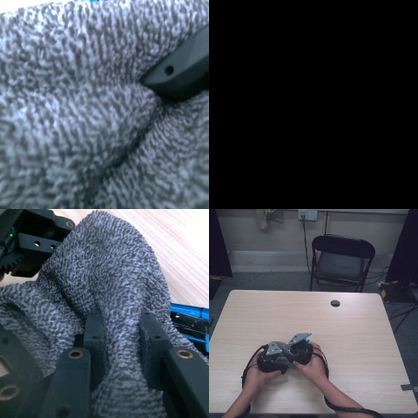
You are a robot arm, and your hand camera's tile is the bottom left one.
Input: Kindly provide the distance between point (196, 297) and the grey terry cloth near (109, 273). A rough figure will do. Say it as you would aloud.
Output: one hundred thirteen millimetres
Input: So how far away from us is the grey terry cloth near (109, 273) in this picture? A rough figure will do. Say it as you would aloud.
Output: eighty-seven millimetres
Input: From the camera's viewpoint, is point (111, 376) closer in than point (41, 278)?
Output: yes
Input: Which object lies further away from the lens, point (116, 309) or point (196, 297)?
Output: point (196, 297)
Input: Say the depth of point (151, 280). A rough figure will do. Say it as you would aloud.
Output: ninety-two millimetres
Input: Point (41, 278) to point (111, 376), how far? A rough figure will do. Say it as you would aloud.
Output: sixty-three millimetres
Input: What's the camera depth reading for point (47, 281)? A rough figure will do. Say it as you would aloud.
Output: ninety-eight millimetres
